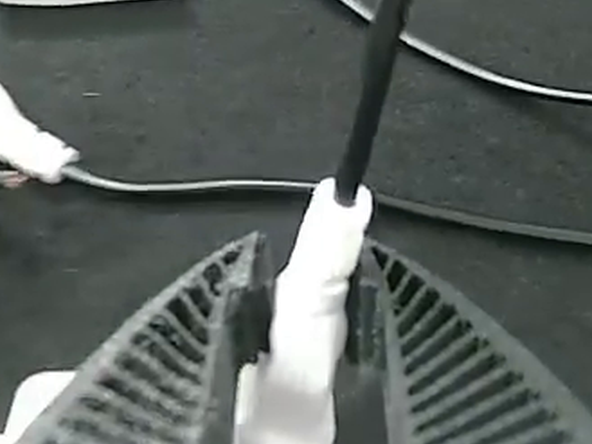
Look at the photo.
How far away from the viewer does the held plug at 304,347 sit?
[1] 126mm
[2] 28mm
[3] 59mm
[1]

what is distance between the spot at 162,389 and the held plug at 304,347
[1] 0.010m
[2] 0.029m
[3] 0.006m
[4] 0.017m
[2]

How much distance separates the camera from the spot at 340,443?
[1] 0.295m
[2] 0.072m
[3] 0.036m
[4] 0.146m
[4]

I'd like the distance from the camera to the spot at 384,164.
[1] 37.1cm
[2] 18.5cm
[2]

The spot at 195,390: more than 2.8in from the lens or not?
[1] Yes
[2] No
[1]

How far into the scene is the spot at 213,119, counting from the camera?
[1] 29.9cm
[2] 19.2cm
[2]

